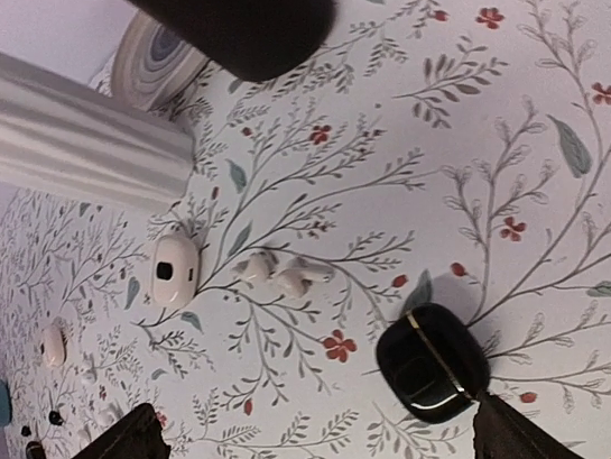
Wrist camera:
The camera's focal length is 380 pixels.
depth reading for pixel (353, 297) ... 20.1 centimeters
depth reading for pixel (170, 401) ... 26.8 centimeters
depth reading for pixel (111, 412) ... 31.5 centimeters
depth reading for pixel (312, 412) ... 20.2 centimeters
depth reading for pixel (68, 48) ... 41.7 centimeters
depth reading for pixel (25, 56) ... 39.4 centimeters
